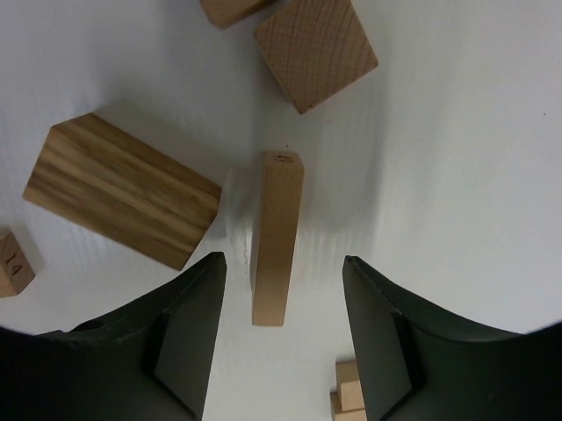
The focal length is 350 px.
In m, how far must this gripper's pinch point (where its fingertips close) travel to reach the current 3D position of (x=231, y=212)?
0.033

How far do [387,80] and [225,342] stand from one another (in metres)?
0.153

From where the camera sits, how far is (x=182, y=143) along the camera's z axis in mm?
141

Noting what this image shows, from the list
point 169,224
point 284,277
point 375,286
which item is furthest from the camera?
point 284,277

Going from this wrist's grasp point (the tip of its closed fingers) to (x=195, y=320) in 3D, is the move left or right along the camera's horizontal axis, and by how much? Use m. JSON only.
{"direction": "left", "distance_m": 0.025}

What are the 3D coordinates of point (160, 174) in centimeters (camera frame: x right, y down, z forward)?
(-4.6, -1.4, 12.5)

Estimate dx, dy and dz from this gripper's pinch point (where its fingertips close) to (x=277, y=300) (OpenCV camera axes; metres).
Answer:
(-0.001, 0.016, 0.003)

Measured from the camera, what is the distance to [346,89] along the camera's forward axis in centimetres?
13.9

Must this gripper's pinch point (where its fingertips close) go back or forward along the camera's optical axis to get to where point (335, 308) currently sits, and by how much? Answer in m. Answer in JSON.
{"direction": "forward", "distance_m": 0.037}

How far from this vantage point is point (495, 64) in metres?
0.141

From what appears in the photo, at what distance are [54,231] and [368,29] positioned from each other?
0.157m

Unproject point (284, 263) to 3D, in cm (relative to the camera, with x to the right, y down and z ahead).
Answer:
(-0.1, 2.0, 14.3)

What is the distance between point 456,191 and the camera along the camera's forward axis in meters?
0.164

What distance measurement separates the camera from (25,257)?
15.5cm

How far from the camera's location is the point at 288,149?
0.482ft

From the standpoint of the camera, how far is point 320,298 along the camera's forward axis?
182 millimetres

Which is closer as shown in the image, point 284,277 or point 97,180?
point 97,180

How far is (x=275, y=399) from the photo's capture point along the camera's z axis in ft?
0.695

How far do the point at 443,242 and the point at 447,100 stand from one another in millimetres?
70

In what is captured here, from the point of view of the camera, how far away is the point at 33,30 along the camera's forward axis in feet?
0.393

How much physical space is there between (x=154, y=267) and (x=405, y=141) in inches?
5.08

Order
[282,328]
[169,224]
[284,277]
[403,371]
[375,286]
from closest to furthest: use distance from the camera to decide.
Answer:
[403,371] → [375,286] → [169,224] → [284,277] → [282,328]

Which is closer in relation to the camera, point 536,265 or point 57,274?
point 57,274

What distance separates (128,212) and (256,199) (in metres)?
0.054

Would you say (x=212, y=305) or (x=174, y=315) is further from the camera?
(x=212, y=305)

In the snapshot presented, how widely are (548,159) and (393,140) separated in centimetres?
7.8

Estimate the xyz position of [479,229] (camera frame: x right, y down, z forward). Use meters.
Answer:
(0.097, 0.007, 0.174)
